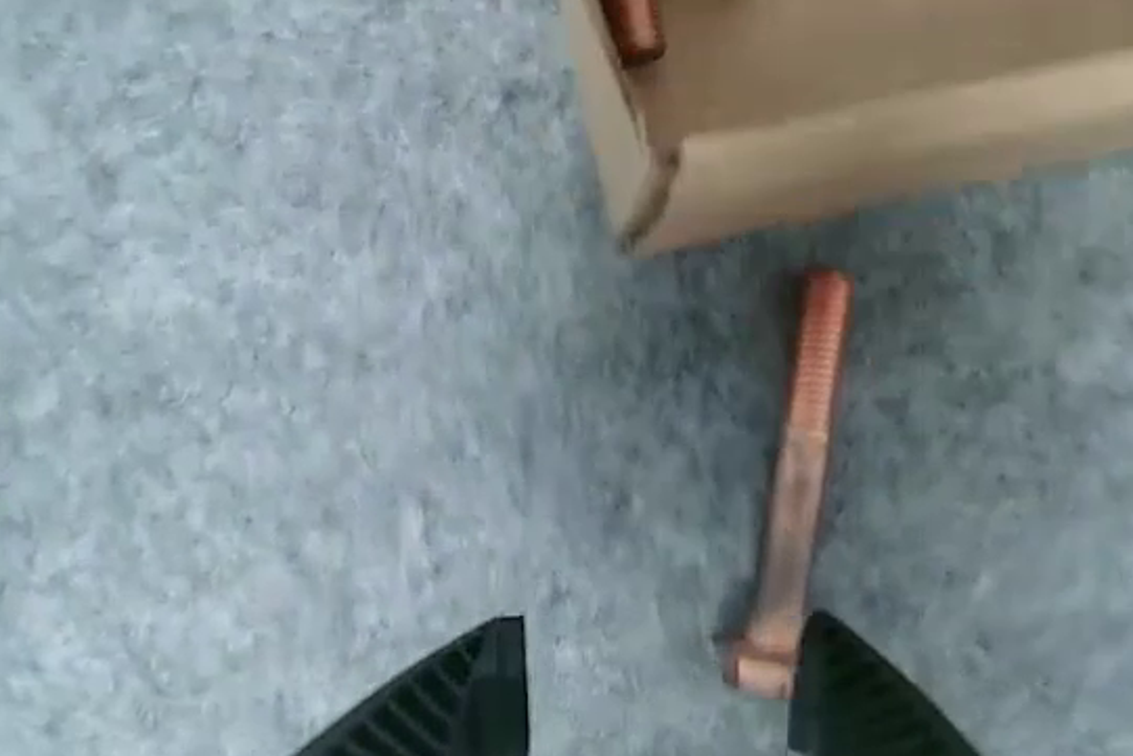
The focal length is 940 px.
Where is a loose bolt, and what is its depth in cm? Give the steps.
Position in the image: (801, 470)
Endpoints: (756, 693), (826, 271)
Size in pixels = sqrt((826 - 756)**2 + (693 - 271)**2) = 428 px
Physical size ~ 7.5 cm
Depth = focal length * physical size / size in pixels = 940 * 7.5 / 428 = 16.5 cm
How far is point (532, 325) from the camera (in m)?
0.170
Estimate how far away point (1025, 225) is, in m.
0.171
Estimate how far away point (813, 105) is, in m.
0.165
